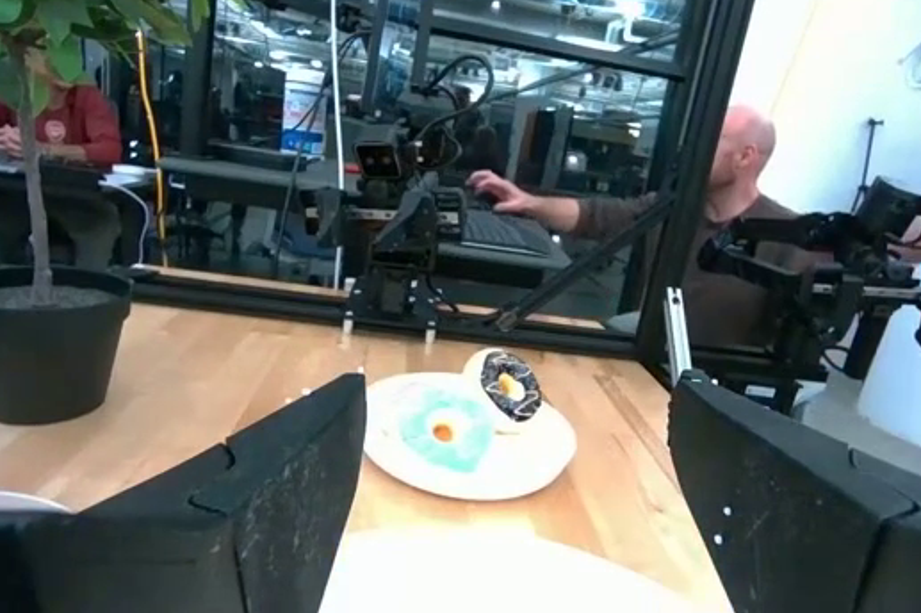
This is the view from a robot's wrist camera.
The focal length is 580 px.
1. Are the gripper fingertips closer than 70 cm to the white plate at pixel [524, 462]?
Yes.
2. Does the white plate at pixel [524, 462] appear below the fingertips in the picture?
Yes.
